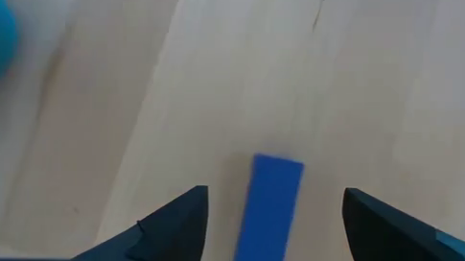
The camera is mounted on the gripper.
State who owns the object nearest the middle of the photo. The photo doesn't show who owns it, so I can't tell.
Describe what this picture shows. A blue rectangular block lies on a pale, wood-like surface between two dark gripper fingers, with part of a blurry teal-blue object at the upper left edge.
Camera distance of the small blue-purple block near (x=267, y=228)? I need it in cm. Round it. 17 cm
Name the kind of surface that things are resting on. A pale, wood-like surface
